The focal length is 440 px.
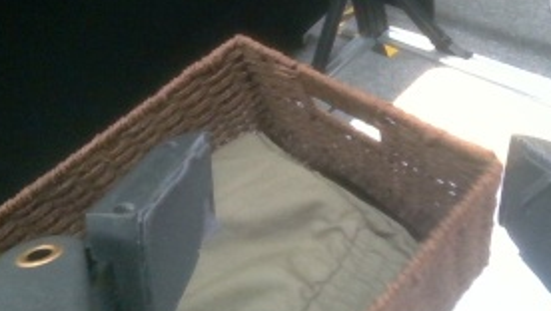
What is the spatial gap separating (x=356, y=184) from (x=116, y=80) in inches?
35.32

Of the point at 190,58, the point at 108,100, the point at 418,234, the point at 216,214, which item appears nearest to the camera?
the point at 418,234

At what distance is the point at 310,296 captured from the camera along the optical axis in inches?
12.45

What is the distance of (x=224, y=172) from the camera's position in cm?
41.8

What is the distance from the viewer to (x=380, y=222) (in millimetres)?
328

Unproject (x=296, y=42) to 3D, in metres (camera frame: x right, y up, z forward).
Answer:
(0.073, 0.381, 1.448)

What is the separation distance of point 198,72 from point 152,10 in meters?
0.798

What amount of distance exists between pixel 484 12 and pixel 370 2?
1.404ft

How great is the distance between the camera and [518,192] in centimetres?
8.6

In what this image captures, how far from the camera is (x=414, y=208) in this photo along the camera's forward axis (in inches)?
13.46

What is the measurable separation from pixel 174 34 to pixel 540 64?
1081 millimetres

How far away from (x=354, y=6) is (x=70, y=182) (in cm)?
130.9

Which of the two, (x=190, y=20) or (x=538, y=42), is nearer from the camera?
(x=190, y=20)

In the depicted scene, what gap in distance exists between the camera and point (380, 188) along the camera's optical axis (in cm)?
36.7

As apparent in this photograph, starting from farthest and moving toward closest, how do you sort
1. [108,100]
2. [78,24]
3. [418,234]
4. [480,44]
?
1. [480,44]
2. [108,100]
3. [78,24]
4. [418,234]

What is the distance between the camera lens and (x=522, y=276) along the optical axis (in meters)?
0.302

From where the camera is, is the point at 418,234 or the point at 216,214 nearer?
the point at 418,234

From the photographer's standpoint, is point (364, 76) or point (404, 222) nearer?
point (404, 222)

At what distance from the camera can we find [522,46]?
51.66 inches

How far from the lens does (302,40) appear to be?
4.819 ft

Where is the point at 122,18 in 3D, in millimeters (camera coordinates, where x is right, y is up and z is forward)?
(-361, 327, 1054)

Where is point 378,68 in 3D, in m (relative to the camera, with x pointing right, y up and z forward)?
(0.356, 0.299, 1.457)

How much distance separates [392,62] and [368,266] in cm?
125.8
